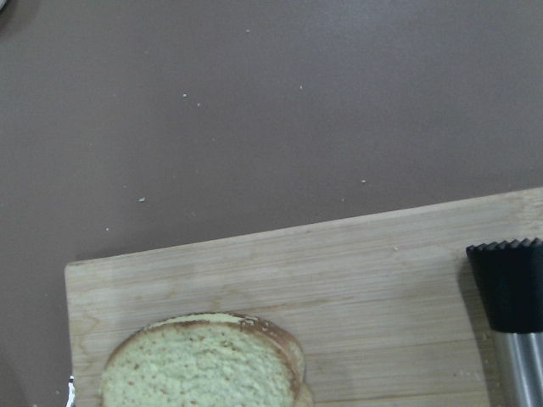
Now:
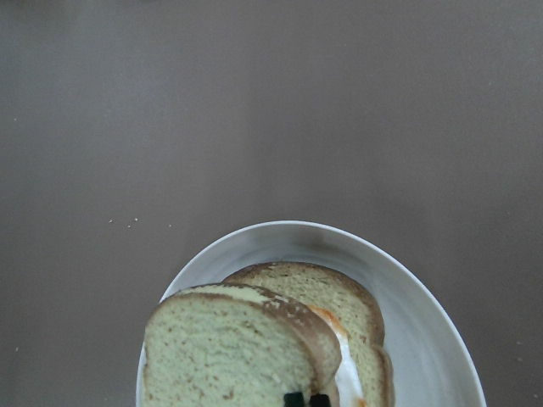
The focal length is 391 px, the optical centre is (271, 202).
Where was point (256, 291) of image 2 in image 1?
moved
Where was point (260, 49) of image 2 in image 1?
out of view
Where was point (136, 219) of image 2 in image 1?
out of view
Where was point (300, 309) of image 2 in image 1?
moved
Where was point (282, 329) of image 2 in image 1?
moved
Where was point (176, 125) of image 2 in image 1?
out of view
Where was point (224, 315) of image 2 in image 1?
moved
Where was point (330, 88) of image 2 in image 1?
out of view
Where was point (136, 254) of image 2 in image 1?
out of view
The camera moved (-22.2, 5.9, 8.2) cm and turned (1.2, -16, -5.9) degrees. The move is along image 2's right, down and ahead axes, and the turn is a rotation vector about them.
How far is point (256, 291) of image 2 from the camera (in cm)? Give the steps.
Same point in image 1: it moved, so can't triangulate
Depth by eye ≈ 16.6 cm
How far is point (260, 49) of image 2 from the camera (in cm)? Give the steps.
Same point in image 1: out of view, so can't triangulate
Depth by eye ≈ 29.5 cm
